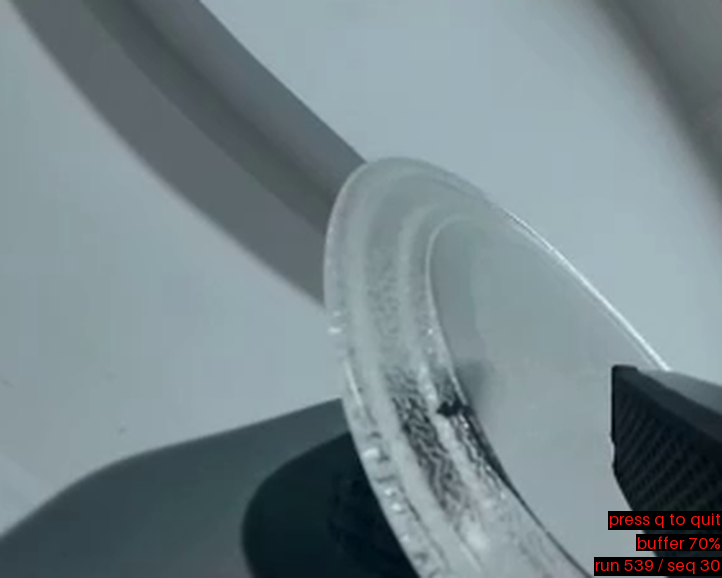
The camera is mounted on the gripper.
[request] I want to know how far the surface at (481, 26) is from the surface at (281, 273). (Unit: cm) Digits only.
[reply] 64.3
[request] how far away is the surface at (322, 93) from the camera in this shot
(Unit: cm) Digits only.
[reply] 52.5
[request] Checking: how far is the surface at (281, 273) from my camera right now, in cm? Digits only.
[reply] 64.9
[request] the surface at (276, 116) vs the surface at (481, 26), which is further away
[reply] surface at (481, 26)
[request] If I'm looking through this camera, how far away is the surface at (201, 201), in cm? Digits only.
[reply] 60.9
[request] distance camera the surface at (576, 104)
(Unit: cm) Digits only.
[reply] 81.7
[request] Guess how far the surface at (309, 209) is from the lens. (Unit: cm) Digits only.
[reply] 67.5
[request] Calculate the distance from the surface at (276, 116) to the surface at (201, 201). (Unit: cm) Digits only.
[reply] 16.6
